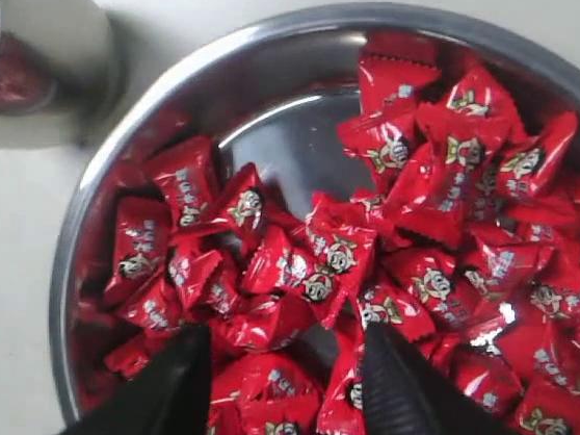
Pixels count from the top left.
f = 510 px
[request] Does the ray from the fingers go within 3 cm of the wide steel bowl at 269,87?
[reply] No.
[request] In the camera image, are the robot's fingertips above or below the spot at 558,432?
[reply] Above.
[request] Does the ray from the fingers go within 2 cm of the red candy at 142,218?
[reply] No.
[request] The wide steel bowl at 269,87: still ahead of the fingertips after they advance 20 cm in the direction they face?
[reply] No.
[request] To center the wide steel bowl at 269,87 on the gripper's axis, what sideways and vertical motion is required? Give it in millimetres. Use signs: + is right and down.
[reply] -6, -51
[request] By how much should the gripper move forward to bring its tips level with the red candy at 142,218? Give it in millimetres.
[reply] 101
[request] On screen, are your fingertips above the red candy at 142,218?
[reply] No.
